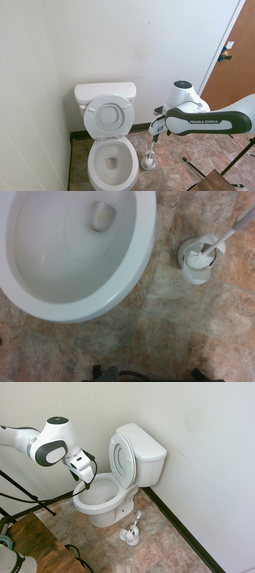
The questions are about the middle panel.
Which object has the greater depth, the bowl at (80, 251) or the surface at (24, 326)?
the surface at (24, 326)
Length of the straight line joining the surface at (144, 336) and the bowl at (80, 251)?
39.7 cm
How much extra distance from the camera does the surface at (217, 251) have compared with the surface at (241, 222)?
28.9 cm
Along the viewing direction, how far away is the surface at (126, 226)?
65.6 cm
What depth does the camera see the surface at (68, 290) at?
61.3 cm
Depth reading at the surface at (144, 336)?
89.4 cm
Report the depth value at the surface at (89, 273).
66.5 cm
